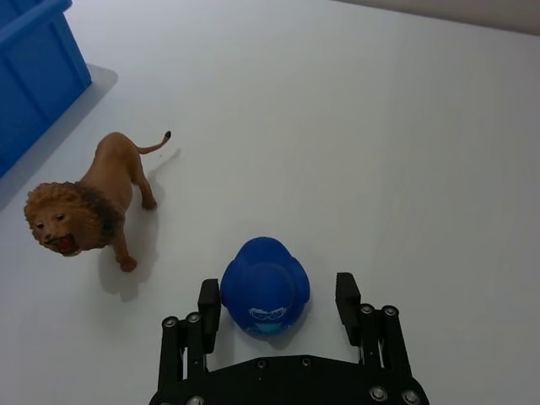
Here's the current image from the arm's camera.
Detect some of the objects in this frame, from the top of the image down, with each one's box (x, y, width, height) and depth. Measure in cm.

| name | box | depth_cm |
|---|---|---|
| blue plastic bin | [0, 0, 91, 177] | 23.7 |
| brown lion figurine | [24, 132, 147, 140] | 14.0 |
| blue rubber duck | [221, 237, 89, 99] | 14.8 |

